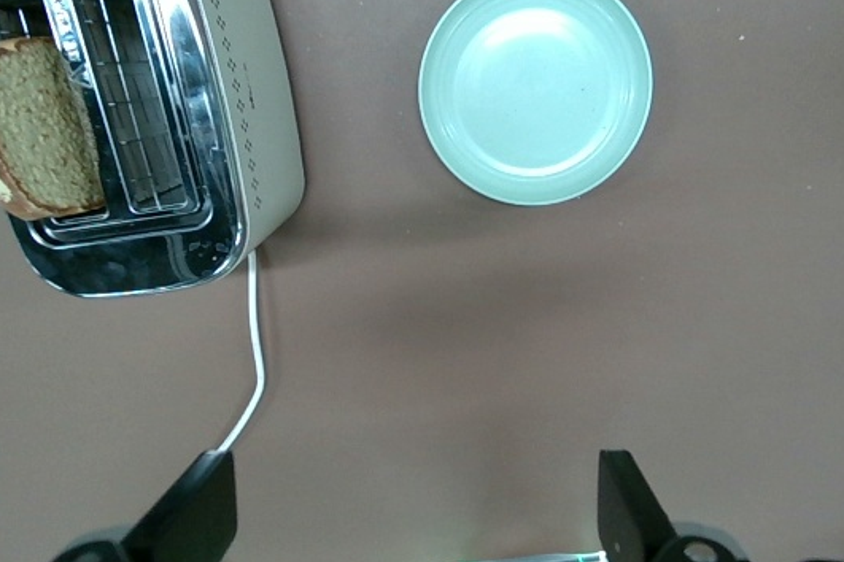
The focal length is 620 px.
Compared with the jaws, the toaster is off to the left.
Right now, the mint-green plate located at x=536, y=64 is 431 mm from the gripper tips.
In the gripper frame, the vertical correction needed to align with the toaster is 178 mm up.
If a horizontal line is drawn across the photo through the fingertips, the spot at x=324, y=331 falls above it.
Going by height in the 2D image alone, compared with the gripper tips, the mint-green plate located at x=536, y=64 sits higher.
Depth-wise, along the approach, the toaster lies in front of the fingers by 206 mm.
